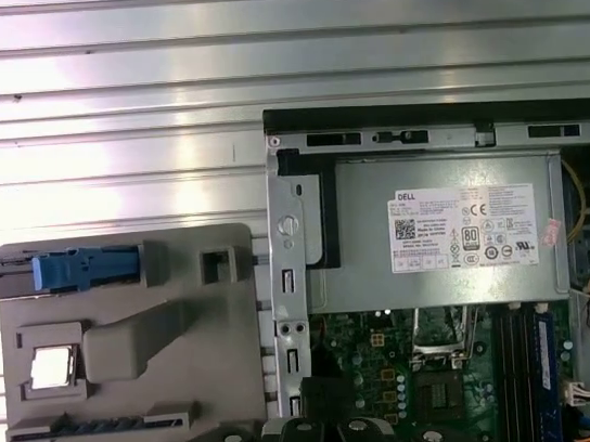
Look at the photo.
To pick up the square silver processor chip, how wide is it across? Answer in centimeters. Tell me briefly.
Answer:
The square silver processor chip measures 3.5cm across.
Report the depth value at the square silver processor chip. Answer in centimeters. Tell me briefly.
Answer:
The camera is separated from the square silver processor chip by 35.5cm.
